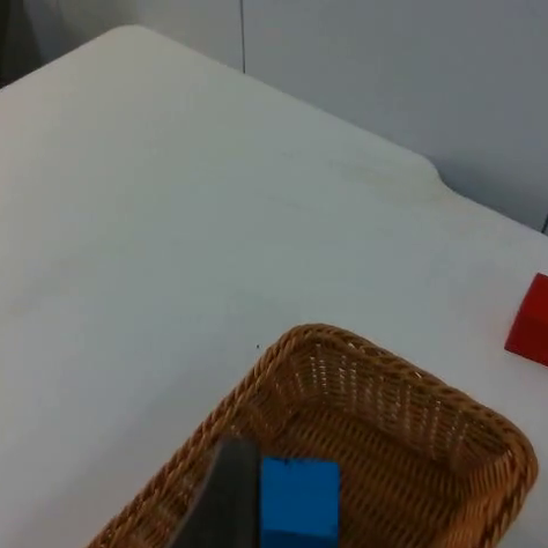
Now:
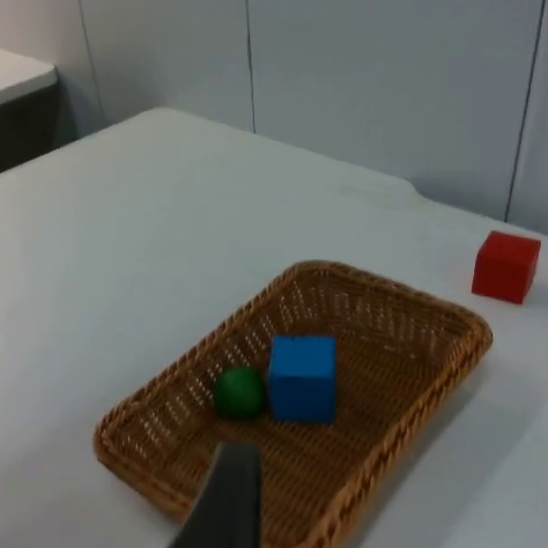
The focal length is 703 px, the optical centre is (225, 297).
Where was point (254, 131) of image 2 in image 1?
[245, 71]
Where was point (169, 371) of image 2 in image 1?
[131, 509]
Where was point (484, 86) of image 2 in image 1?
[543, 67]
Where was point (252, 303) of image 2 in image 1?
[237, 394]
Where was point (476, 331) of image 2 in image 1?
[518, 458]
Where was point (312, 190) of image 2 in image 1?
[313, 170]
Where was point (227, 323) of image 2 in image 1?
[204, 427]
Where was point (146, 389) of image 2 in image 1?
[100, 538]
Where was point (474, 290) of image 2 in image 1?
[508, 347]
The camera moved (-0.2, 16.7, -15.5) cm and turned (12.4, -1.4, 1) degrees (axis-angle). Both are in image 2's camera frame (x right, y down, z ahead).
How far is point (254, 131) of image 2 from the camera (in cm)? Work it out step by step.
Match in image 1: (245, 71)
Lens distortion: small
Corrected for the turn = (245, 71) rotated by (-12.4, 1.4, -1) degrees = (259, 230)
Disparity in y = 230 - 131 = 99 px
Pixels from centre = 230 - 297 = -67 px
Depth = (focal length * move down - pixels from centre * move ahead) / disparity = (703 * 16.7 - (-67) * (-15.5)) / 99 = (11740.1 - 1038.5) / 99 = 10701.6 / 99 = 108.1 cm
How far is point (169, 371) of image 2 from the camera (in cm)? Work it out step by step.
Match in image 1: (131, 509)
Lens distortion: small
Corrected for the turn = (131, 509) rotated by (-12.4, 1.4, -1) degrees = (146, 690)
Disparity in y = 690 - 371 = 319 px
Pixels from centre = 690 - 297 = 393 px
Depth = (focal length * move down - pixels from centre * move ahead) / disparity = (703 * 16.7 - 393 * (-15.5)) / 319 = (11740.1 - (-6091.5)) / 319 = 17831.6 / 319 = 55.9 cm
